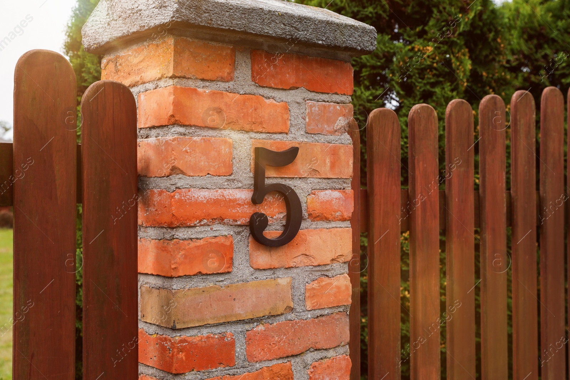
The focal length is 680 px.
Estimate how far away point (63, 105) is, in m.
1.005
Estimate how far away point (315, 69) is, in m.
1.199
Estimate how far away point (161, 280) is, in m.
1.055
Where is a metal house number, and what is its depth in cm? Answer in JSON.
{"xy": [281, 188], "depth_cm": 112.7}
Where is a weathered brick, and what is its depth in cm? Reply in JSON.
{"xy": [215, 303], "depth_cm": 106.7}
